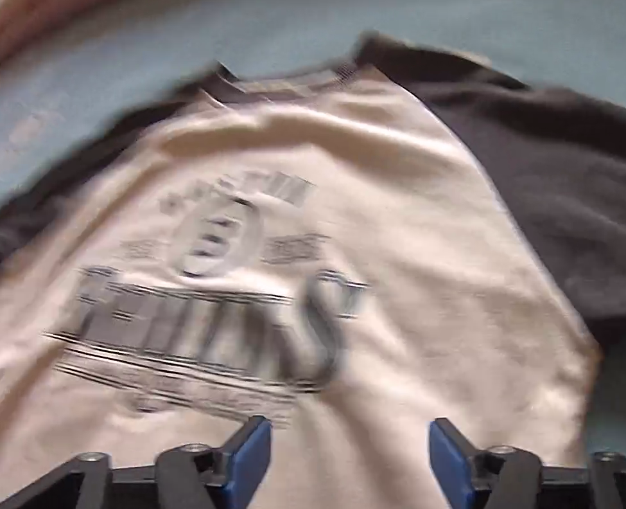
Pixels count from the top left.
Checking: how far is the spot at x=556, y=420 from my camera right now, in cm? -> 16.0 centimeters
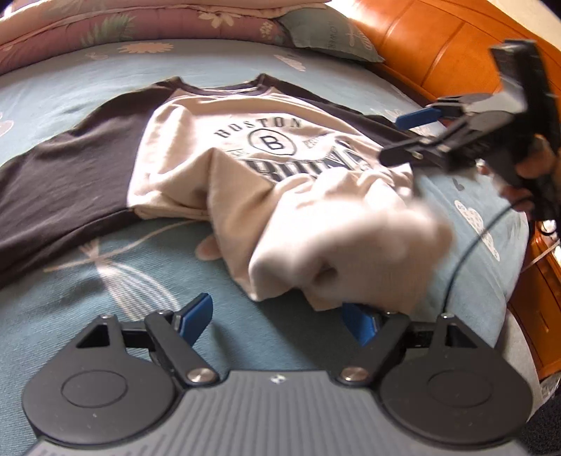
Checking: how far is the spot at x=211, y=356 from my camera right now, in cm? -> 14.5 centimeters
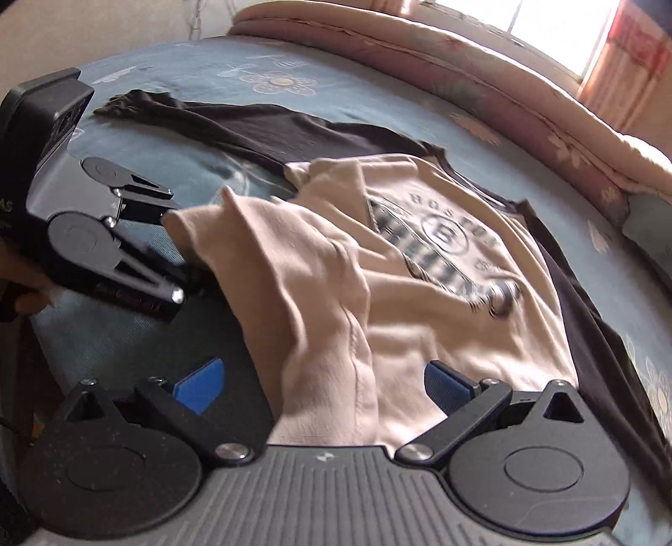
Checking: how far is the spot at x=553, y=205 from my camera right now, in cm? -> 49.4 centimeters
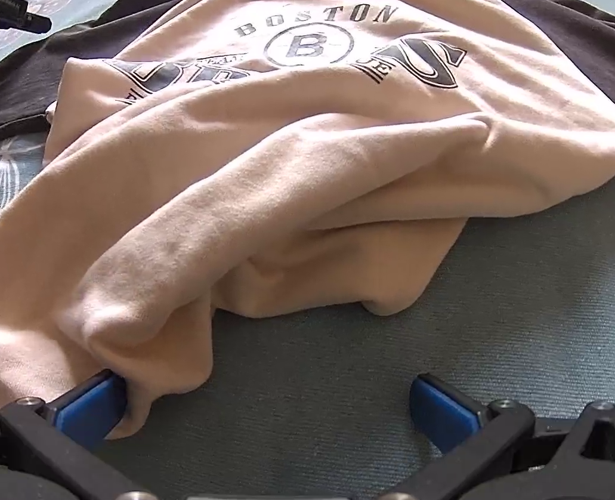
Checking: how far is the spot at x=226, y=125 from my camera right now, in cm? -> 16.9 centimeters
